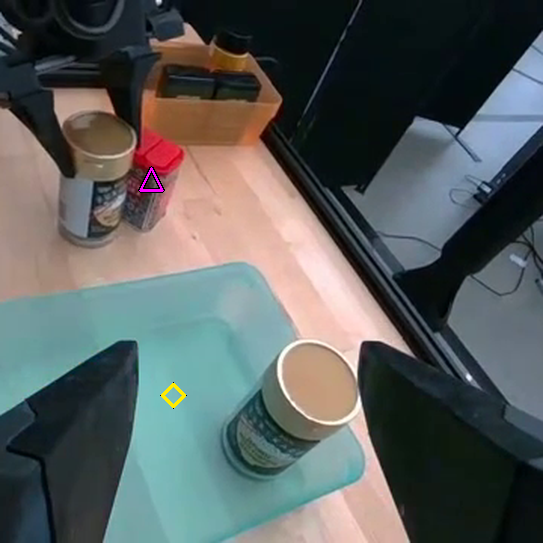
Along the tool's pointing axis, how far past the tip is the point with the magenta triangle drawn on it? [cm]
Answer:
Something like 34.5 cm.
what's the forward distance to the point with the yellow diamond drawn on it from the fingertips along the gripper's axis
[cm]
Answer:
About 23.4 cm.
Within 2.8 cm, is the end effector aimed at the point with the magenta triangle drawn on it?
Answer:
no
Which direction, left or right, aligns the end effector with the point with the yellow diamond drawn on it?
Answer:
From what I can see, left.
